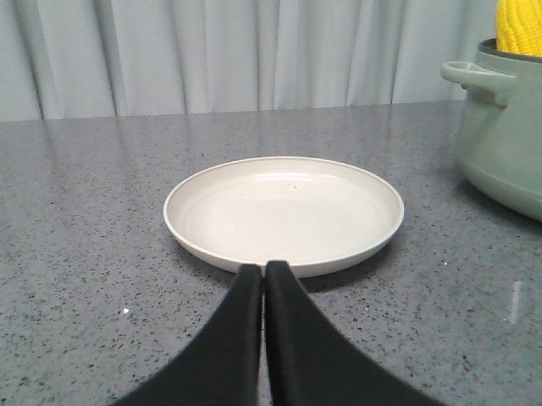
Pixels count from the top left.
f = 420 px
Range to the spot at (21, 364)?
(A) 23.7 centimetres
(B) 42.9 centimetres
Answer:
A
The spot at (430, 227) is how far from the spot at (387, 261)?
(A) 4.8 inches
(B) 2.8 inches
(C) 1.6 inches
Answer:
B
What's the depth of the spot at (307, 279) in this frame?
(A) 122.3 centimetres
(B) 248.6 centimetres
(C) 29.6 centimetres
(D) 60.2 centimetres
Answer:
C
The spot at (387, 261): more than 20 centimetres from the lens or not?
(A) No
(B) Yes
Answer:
B
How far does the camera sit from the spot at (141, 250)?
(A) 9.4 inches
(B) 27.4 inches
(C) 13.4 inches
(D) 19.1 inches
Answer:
C
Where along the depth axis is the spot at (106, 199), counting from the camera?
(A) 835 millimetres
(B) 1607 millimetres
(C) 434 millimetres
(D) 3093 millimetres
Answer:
C
